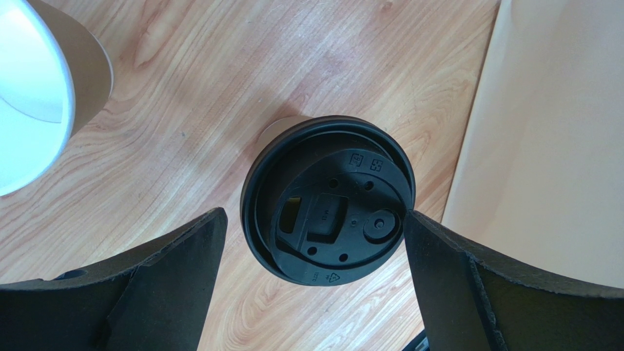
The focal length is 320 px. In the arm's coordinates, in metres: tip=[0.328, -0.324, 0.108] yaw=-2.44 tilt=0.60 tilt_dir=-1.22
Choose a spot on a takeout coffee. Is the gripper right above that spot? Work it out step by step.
Takeout coffee: pixel (328, 208)
Spot straight below the gripper: (314, 218)
Gap right in the image ~ 0.003 m
Gap up in the image ~ 0.010 m
Image right, in the arm's axes = (cos(yaw), sin(yaw)) = (cos(-2.44), sin(-2.44)) = (-0.764, -0.645)
Image up, in the arm's axes = (-sin(yaw), cos(yaw)) = (0.645, -0.764)
Move = gap right * image right + gap up * image up = 0.003 * (-0.764, -0.645) + 0.010 * (0.645, -0.764) = (0.004, -0.010) m
Target = tip + move = (0.328, -0.324) + (0.004, -0.010) = (0.332, -0.334) m
Distance to move = sqrt(0.004**2 + (-0.010)**2) = 0.011 m
Lined up (within 0.02 m)? 0.011 < 0.02, so yes
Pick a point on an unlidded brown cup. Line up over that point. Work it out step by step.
Unlidded brown cup: pixel (36, 88)
Spot straight below the gripper: (314, 218)
Gap right in the image ~ -0.146 m
Gap up in the image ~ 0.057 m
Image right, in the arm's axes = (cos(yaw), sin(yaw)) = (cos(-2.44), sin(-2.44)) = (-0.764, -0.645)
Image up, in the arm's axes = (-sin(yaw), cos(yaw)) = (0.645, -0.764)
Move = gap right * image right + gap up * image up = -0.146 * (-0.764, -0.645) + 0.057 * (0.645, -0.764) = (0.148, 0.051) m
Target = tip + move = (0.328, -0.324) + (0.148, 0.051) = (0.476, -0.273) m
Distance to move = sqrt(0.148**2 + 0.051**2) = 0.157 m
Lined up before moving (within 0.02 m)? 0.157 >= 0.02, so no
